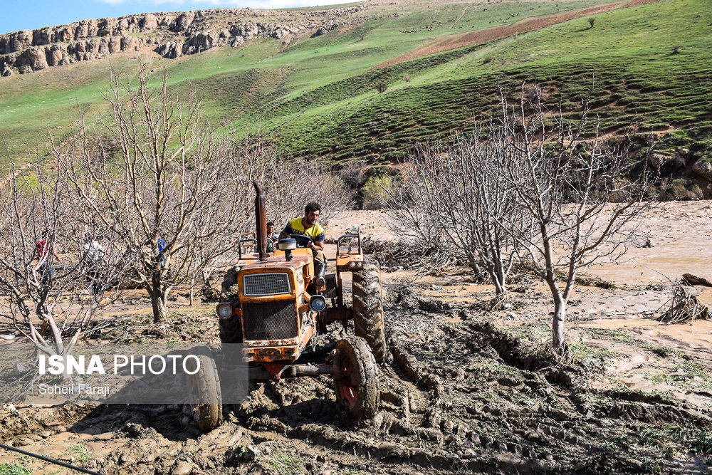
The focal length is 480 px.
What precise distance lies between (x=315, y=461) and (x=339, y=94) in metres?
63.4

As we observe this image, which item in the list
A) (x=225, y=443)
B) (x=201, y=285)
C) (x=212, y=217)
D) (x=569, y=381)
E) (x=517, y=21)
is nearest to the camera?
(x=225, y=443)

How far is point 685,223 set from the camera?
17031 millimetres

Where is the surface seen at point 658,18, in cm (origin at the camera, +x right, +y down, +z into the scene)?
(3327, -2406, 5238)

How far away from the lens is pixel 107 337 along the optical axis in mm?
7367

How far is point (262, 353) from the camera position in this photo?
4.49 metres

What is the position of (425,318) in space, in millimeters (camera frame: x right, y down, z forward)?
(1155, 1350, 7914)

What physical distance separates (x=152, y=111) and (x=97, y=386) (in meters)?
3.93

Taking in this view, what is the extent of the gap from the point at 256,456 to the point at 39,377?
302cm

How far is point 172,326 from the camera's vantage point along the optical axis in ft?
25.5

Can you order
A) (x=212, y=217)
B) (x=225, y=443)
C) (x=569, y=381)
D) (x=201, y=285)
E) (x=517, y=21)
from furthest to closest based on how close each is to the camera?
(x=517, y=21) → (x=201, y=285) → (x=212, y=217) → (x=569, y=381) → (x=225, y=443)

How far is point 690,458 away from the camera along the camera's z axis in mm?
3566

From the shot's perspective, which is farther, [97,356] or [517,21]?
[517,21]

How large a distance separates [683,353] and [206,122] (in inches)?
405

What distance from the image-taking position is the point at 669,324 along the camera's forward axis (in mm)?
7090

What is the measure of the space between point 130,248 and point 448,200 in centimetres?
639

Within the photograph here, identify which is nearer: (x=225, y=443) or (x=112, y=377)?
(x=225, y=443)

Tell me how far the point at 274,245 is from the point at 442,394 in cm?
289

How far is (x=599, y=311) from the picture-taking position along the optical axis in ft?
27.0

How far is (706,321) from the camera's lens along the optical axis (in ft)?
23.4

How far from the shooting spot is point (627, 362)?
217 inches

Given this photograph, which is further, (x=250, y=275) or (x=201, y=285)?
(x=201, y=285)

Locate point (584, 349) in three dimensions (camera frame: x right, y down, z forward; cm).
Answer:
(287, 140, 596)
